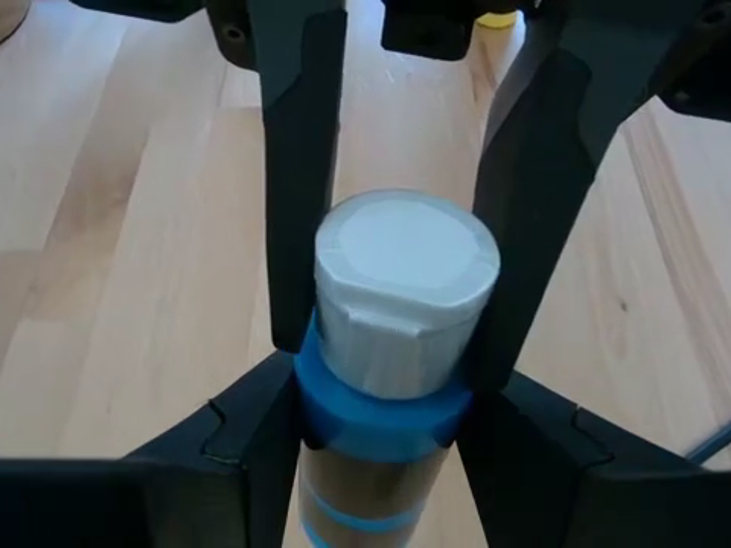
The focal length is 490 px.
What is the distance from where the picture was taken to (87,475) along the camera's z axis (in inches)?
1.31

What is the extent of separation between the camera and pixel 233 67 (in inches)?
14.92

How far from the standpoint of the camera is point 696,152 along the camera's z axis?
1.101 feet

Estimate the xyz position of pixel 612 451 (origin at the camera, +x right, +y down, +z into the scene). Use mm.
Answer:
(31, 22, 64)

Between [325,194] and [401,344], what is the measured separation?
26 mm

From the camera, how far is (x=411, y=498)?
95mm

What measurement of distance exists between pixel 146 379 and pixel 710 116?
0.847ft

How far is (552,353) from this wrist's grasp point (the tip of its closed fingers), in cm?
18.5

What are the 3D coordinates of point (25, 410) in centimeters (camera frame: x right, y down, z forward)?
(-18.2, 7.3, 24.7)

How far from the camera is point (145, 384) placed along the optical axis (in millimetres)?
255

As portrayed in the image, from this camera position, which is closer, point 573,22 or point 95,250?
point 573,22

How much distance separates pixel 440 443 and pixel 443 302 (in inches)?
1.25

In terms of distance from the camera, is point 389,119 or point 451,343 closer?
point 451,343

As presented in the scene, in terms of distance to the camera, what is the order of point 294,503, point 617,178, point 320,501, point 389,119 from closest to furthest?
point 320,501 < point 294,503 < point 617,178 < point 389,119

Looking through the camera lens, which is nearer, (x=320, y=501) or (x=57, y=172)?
(x=320, y=501)

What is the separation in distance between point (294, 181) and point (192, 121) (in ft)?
1.031

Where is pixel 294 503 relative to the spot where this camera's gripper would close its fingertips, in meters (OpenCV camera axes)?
(-0.035, 0.088, 0.118)

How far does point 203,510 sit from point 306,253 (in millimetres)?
41

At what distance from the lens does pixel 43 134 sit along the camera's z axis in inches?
13.60

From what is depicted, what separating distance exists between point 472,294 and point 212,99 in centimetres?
34.7

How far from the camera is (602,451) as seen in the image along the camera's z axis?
0.063 m

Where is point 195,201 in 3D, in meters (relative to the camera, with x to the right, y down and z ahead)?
(-0.111, -0.047, 0.315)

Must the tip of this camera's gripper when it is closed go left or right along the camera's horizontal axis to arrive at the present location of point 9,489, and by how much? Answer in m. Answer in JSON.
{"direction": "left", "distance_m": 0.027}

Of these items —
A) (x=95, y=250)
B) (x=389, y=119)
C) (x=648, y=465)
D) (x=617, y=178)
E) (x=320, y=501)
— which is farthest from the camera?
(x=389, y=119)

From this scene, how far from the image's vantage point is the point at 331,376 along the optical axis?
0.080 m

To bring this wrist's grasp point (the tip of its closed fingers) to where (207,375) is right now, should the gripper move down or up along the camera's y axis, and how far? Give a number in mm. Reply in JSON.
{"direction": "down", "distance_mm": 34}

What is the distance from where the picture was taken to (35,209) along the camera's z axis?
0.312 metres
